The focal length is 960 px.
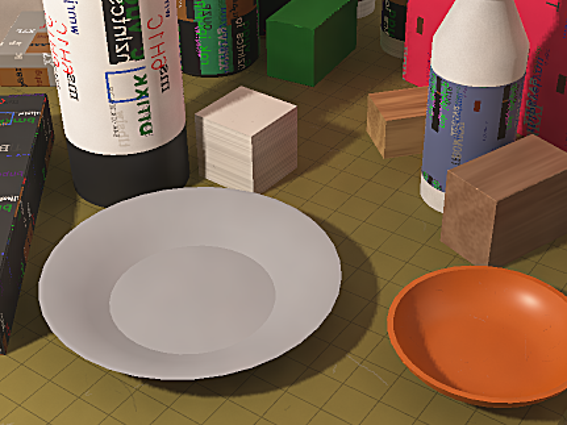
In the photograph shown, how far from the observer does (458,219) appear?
54.4cm

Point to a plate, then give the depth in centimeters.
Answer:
[190, 283], 53.1 centimeters

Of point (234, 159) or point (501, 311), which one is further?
point (234, 159)

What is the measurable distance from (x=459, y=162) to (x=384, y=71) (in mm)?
195

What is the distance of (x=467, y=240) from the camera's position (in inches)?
21.42

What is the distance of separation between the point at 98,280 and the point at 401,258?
172 millimetres

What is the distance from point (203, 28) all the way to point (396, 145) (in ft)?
0.58

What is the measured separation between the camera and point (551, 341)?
0.49 m

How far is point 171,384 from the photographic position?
474 mm

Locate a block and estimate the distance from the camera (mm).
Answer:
[311, 34], 698 mm

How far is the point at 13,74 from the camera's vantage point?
0.72 metres

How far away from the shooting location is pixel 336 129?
2.202 ft

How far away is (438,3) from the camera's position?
2.199 ft

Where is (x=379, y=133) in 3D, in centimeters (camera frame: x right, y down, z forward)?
(6.3, -5.2, 64.0)

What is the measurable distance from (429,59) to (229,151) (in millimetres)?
187

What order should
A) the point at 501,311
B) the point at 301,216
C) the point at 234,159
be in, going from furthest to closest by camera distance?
the point at 234,159 → the point at 301,216 → the point at 501,311

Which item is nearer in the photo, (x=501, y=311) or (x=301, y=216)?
(x=501, y=311)

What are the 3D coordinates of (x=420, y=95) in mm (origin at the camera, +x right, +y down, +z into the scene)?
(92, -78, 649)

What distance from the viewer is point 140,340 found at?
1.622 ft

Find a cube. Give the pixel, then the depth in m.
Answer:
(246, 140), 0.581 m
